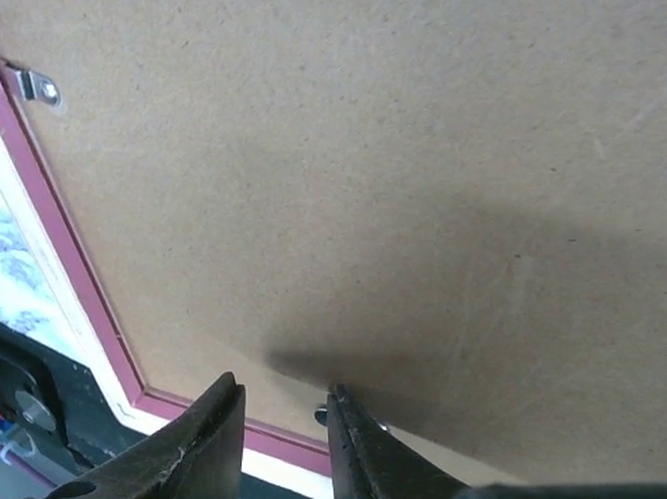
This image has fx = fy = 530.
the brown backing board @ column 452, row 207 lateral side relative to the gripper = Right
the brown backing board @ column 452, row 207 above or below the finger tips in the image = Above
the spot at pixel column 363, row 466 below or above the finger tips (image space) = Below
